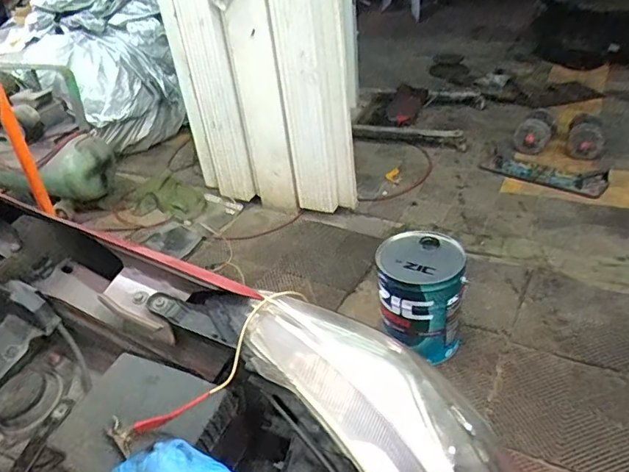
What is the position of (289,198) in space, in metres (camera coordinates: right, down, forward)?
(-0.125, -0.192, 2.642)

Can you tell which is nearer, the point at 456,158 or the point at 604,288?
the point at 604,288

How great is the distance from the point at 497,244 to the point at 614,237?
432mm

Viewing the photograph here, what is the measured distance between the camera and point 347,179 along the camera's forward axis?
8.384 ft

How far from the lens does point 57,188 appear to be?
267.3 centimetres

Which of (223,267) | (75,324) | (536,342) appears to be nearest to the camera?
(75,324)

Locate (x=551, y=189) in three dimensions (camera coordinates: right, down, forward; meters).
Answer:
(1.055, -0.208, 2.312)

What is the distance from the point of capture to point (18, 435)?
598 mm

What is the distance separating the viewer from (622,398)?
1.538 meters

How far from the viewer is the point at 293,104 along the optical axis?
7.525ft

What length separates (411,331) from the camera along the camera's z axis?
66.13 inches

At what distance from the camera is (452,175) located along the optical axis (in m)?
2.643

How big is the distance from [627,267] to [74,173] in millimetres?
2539

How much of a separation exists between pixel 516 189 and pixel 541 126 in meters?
0.381

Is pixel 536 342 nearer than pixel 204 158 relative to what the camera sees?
Yes

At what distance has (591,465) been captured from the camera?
4.666 feet

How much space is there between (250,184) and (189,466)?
7.672 feet

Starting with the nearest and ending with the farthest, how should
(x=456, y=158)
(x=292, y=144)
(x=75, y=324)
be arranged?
(x=75, y=324)
(x=292, y=144)
(x=456, y=158)

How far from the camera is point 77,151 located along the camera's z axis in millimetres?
2626

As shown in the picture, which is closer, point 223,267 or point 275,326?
point 275,326

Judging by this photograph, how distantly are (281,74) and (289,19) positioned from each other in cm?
22.7

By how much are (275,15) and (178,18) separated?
47.4 cm

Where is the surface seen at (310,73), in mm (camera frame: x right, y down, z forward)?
(-17, -667, 2140)
